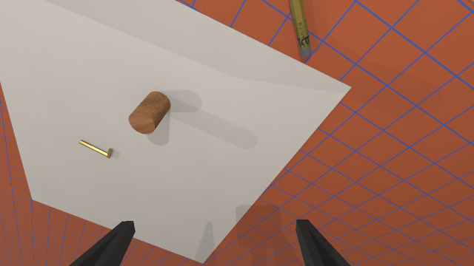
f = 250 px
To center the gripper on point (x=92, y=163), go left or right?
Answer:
left
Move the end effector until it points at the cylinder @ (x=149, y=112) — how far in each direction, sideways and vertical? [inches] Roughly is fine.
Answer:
left: 3 and up: 0
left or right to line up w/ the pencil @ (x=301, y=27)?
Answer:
right
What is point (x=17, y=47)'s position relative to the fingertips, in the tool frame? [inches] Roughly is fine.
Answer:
left: 9, up: 2 and forward: 9
